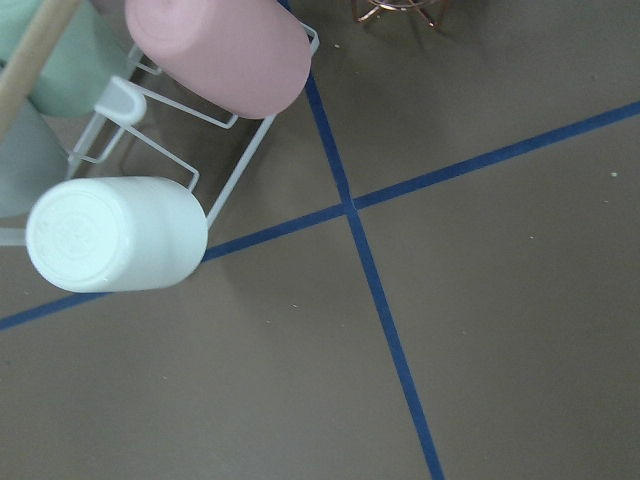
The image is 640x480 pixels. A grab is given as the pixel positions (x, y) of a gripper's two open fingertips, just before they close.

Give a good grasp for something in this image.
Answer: [[118, 161], [123, 306]]

